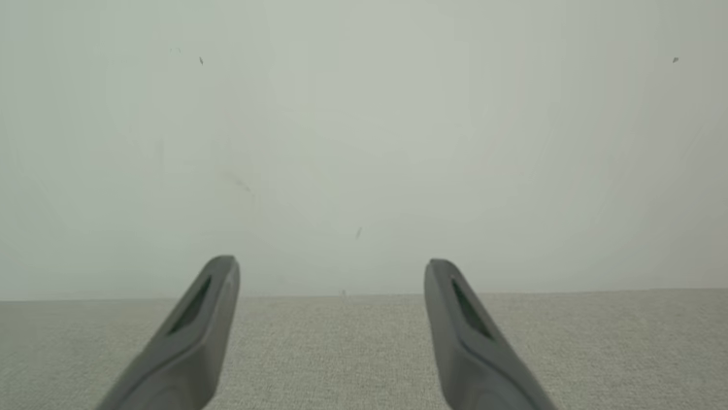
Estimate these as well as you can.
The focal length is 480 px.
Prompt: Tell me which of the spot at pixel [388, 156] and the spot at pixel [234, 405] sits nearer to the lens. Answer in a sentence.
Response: Of the spot at pixel [388, 156] and the spot at pixel [234, 405], the one in front from the camera's view is the spot at pixel [234, 405].

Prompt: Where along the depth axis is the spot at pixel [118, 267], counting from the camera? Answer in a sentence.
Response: The distance from the camera to the spot at pixel [118, 267] comes out to 70.0 centimeters.

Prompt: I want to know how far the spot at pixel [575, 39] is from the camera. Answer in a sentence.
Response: The depth at the spot at pixel [575, 39] is 55.6 centimeters.

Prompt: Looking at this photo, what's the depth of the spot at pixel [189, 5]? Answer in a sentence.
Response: The camera sees the spot at pixel [189, 5] at a depth of 59.0 centimeters.

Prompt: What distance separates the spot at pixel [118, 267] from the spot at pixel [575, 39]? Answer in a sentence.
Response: Measured in 3D, the distance from the spot at pixel [118, 267] to the spot at pixel [575, 39] is 68.4 centimeters.

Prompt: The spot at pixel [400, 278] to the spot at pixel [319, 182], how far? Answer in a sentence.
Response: The distance of the spot at pixel [400, 278] from the spot at pixel [319, 182] is about 17.2 centimeters.

